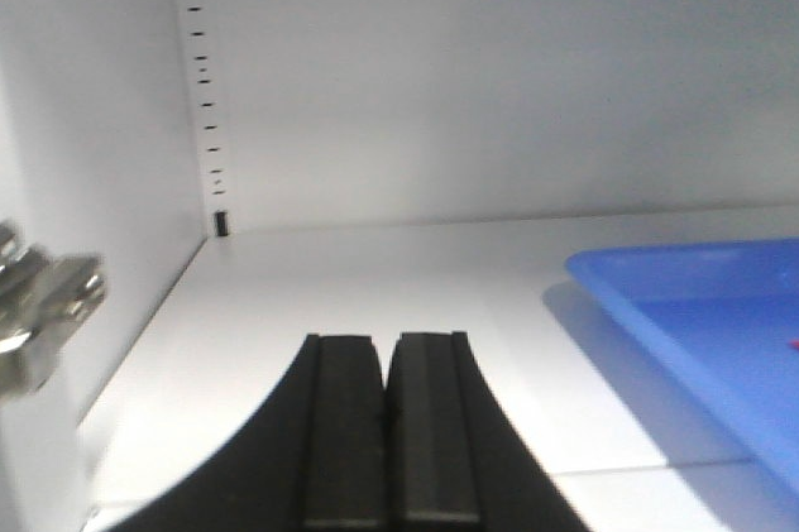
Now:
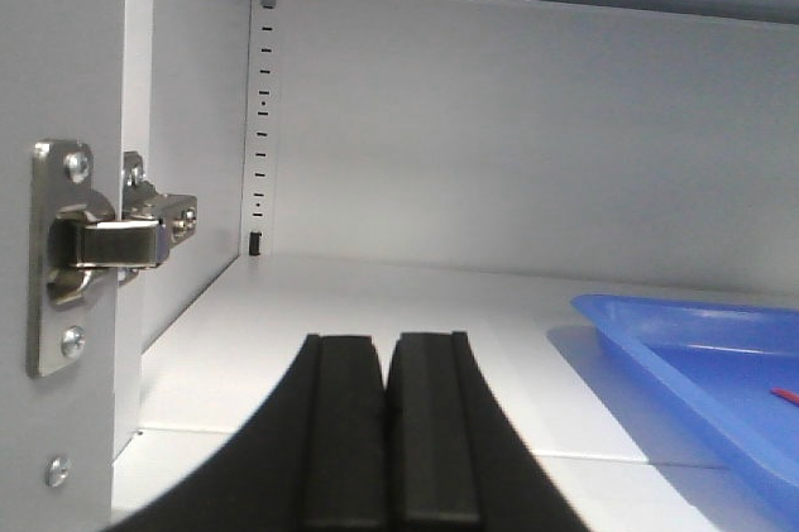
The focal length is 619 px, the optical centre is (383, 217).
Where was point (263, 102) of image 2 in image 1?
[202, 69]
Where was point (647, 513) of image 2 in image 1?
out of view
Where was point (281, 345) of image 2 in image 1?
[253, 358]
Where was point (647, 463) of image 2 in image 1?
[667, 466]
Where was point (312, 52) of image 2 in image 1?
[249, 4]
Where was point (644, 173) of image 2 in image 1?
[628, 93]
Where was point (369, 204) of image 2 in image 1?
[337, 165]
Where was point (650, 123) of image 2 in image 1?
[630, 36]
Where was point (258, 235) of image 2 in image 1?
[224, 214]
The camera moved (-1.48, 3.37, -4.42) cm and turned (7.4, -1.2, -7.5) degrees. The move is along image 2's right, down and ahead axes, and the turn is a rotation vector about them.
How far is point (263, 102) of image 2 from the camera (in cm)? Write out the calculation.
Match in image 1: (202, 69)
Lens distortion: small
Corrected for the turn = (202, 69) rotated by (-7.4, 1.2, 7.5) degrees = (235, 131)
Parallax in y = 131 - 102 = 29 px
Pixels from centre = 131 - 217 = -86 px
Depth = (focal length * move down - pixels from centre * move ahead) / parallax = (619 * 3.37 - (-86) * (-4.42)) / 29 = (2086.03 - 380.12) / 29 = 1705.91 / 29 = 58.8 cm
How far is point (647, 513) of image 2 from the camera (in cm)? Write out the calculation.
Match in image 1: out of view, so can't triangulate
Depth: about 23.0 cm
